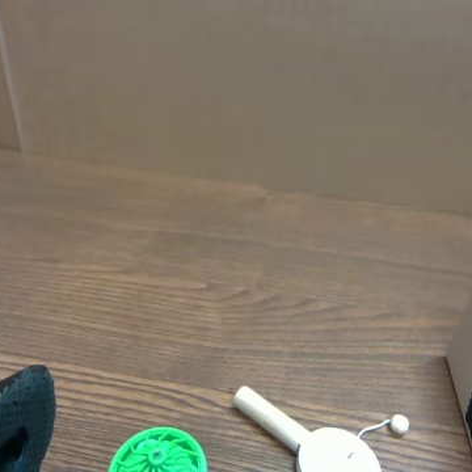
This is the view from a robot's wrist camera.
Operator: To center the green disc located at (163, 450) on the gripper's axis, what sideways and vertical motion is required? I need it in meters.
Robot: Left 0.055 meters and down 0.135 meters.
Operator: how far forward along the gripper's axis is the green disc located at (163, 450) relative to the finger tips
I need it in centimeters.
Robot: 8.7 centimeters.
